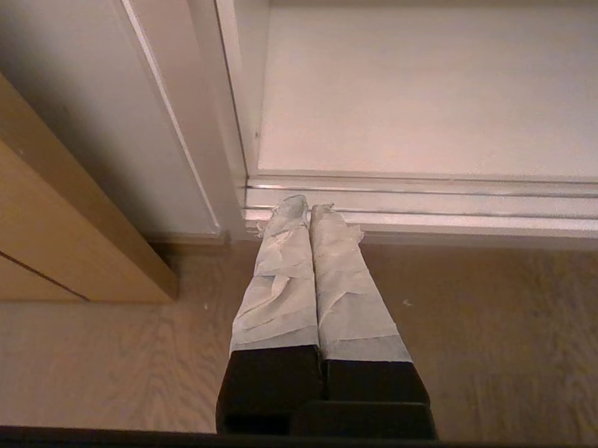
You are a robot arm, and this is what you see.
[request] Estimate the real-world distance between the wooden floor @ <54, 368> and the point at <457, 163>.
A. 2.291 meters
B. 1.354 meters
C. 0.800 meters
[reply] C
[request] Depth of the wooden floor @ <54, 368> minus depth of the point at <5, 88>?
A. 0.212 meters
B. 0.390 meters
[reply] B
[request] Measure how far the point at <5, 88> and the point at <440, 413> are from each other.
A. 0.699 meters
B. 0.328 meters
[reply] A
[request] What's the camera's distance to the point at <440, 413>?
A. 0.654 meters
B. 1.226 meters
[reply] A
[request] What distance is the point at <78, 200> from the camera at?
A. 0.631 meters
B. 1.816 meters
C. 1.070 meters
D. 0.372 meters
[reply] D
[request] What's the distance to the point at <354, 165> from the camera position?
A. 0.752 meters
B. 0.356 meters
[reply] A
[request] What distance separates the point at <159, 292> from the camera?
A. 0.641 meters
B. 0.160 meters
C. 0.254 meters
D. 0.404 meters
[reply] A
